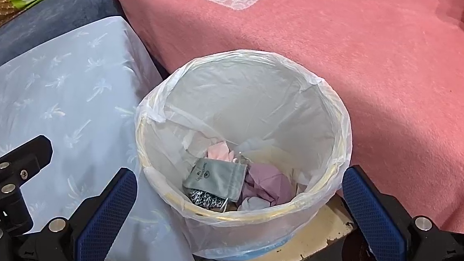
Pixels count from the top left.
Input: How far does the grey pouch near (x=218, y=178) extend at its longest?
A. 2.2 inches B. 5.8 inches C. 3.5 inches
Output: C
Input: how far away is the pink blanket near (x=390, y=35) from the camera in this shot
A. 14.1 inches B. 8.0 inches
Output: A
